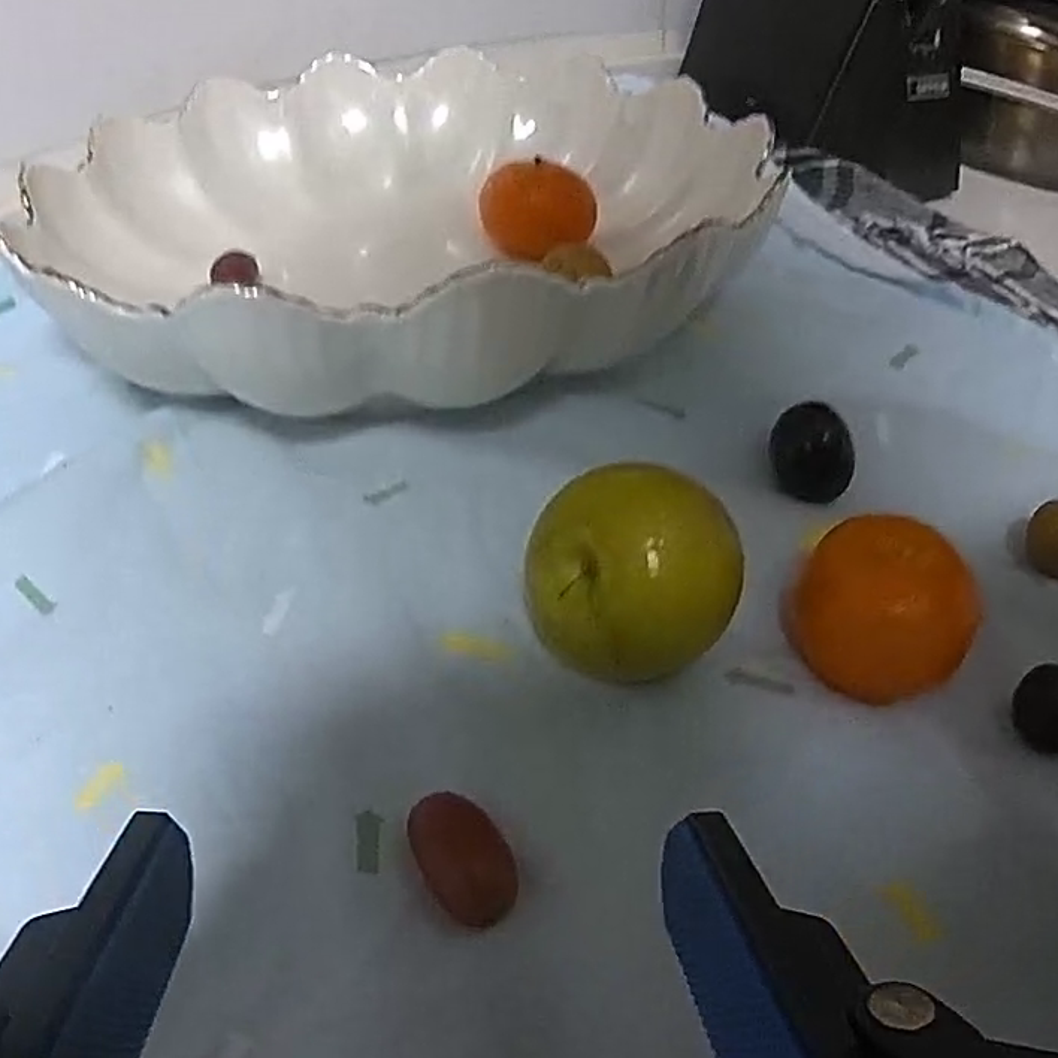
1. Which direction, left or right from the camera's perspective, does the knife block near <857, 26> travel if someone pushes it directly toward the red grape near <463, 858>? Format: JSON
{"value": "left"}
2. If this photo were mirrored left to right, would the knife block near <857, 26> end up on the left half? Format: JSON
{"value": "yes"}
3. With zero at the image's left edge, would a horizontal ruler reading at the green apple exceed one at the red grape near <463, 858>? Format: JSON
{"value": "yes"}
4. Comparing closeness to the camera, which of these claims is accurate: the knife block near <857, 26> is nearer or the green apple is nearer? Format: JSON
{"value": "the green apple is nearer"}
